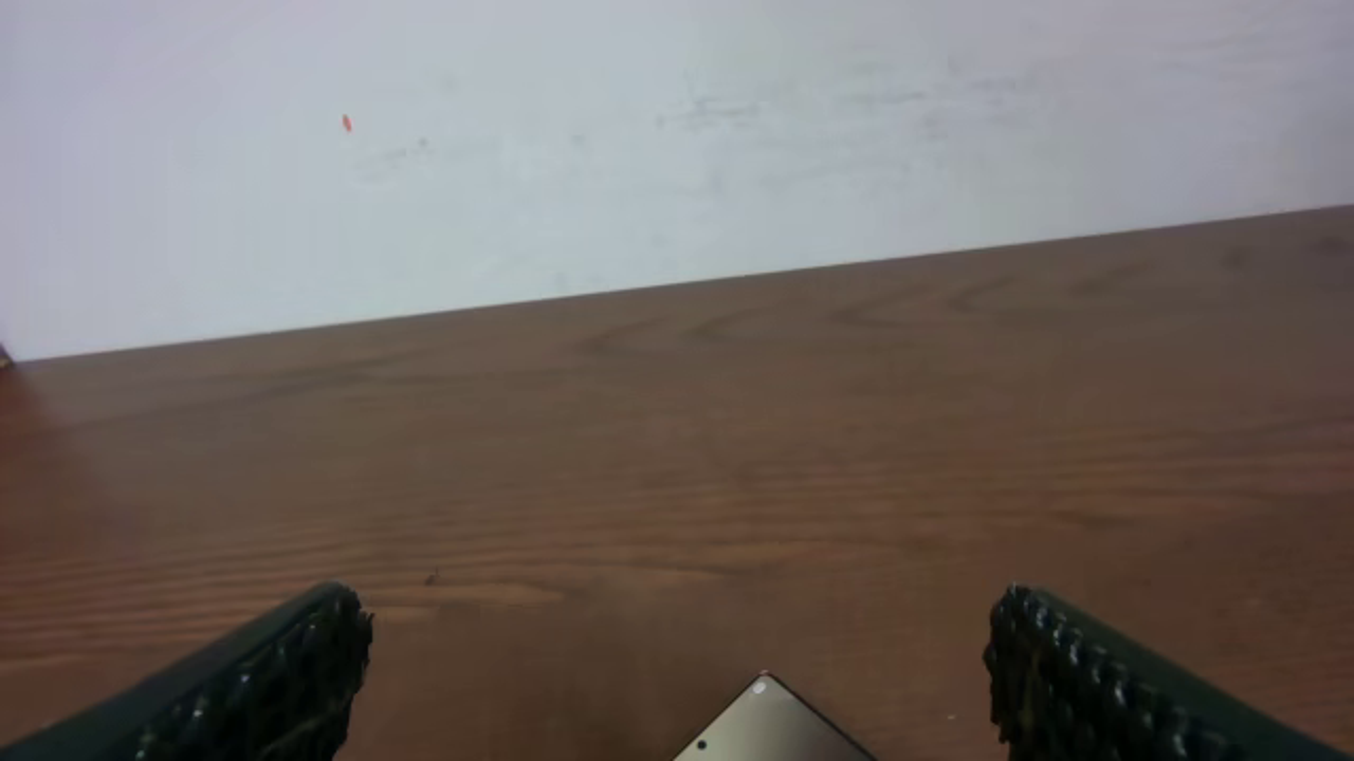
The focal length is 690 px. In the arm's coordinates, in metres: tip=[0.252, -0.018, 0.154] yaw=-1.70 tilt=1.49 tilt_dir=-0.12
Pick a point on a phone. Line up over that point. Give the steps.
Phone: at (769, 728)
Going straight down, the gripper lands: below the picture
Error right in the picture ≈ 0.019 m
Error up in the picture ≈ 0.082 m
Picture right, in the arm's axes = (cos(yaw), sin(yaw)) = (cos(-1.70), sin(-1.70)) = (-0.129, -0.992)
Picture up, in the arm's axes = (-sin(yaw), cos(yaw)) = (0.992, -0.129)
Move = error right × picture right + error up × picture up = 0.019 × (-0.129, -0.992) + 0.082 × (0.992, -0.129) = (0.079, -0.029) m
Target = tip + move = (0.252, -0.018) + (0.079, -0.029) = (0.331, -0.047) m
Distance to move = √(0.079² + (-0.029)²) = 0.084 m
Lined up to begin with (within 0.02 m)? 0.084 ≥ 0.02, so no
